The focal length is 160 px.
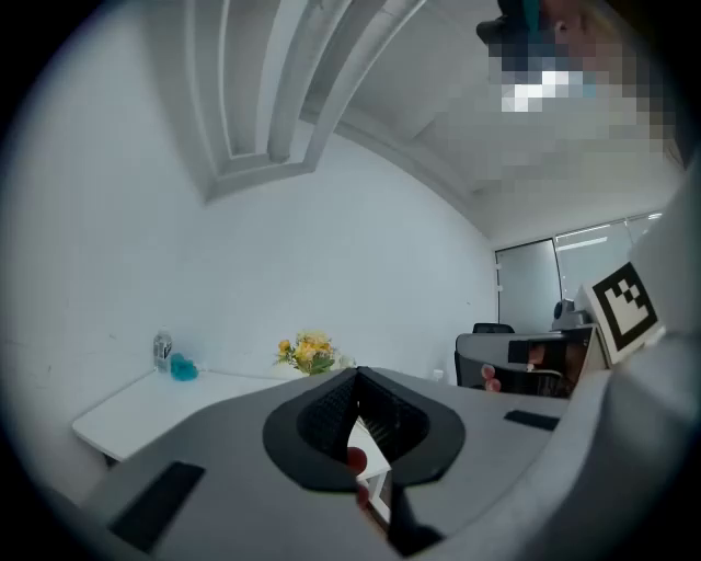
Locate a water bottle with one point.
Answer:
[161,350]

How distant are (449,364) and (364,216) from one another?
4.839 ft

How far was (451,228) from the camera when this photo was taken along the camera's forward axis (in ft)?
5.160

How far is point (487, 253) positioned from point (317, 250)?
237.9 centimetres

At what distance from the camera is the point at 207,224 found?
66.2 cm

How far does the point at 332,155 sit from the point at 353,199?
1.335 ft

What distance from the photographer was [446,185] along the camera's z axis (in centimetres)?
189.1

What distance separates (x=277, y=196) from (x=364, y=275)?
0.699m

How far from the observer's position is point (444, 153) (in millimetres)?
1726

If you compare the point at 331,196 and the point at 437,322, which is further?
the point at 437,322

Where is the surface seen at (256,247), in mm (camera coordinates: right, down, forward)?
(-494, -183, 769)

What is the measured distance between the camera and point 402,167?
1.540m

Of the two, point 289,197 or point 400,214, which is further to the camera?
point 400,214

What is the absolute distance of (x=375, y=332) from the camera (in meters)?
1.007

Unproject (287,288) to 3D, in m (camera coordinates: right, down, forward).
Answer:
(-0.336, 0.031, 0.815)

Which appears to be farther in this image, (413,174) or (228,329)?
(413,174)

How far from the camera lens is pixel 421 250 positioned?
1.289 metres

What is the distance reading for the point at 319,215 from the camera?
940 millimetres
